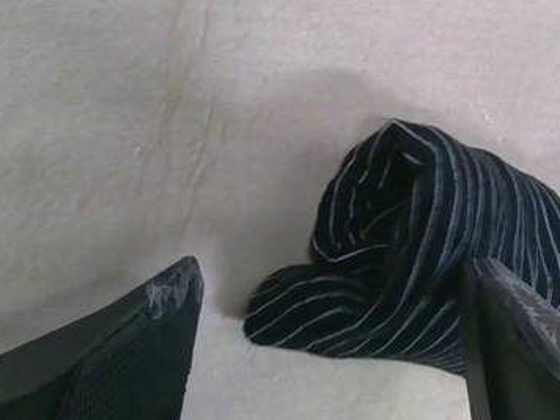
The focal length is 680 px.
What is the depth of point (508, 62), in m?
0.21
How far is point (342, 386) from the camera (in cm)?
19.9
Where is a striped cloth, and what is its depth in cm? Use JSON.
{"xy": [431, 206], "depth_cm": 15.7}
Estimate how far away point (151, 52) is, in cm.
14.9
